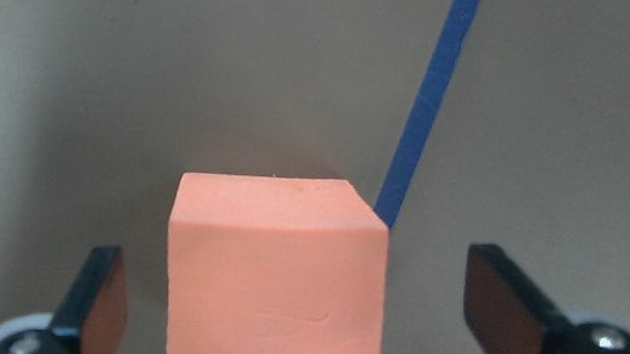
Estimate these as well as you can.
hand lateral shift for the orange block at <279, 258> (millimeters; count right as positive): -4
